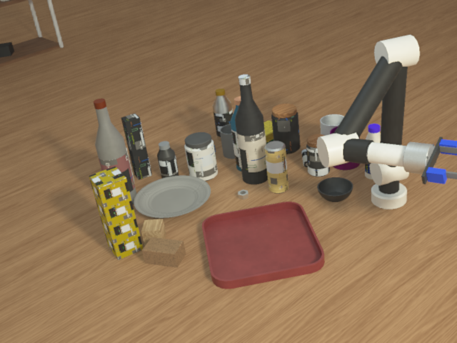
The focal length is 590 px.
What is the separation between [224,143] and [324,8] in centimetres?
156.1

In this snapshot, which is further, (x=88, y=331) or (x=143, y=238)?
(x=143, y=238)

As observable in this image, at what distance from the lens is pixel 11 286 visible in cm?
137.2

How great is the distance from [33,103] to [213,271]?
1382 millimetres

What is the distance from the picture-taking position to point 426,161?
1.101 meters

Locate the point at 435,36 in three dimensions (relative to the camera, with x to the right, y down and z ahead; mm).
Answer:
(865, -561, 2473)

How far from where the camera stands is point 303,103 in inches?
81.02

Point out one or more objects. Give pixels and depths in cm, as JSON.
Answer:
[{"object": "plate", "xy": [172, 196], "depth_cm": 162.1}, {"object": "jar", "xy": [286, 126], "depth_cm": 170.6}]

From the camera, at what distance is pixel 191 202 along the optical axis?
5.196ft

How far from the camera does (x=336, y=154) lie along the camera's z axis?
1200mm

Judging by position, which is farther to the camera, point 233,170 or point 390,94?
point 233,170

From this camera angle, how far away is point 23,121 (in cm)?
222.9

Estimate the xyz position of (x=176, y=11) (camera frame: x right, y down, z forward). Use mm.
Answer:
(-292, -901, 3348)

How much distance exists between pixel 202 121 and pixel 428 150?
1048mm

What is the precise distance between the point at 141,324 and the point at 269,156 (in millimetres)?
546

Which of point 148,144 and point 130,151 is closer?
point 130,151

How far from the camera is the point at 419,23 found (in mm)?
2651

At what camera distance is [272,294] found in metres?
1.241
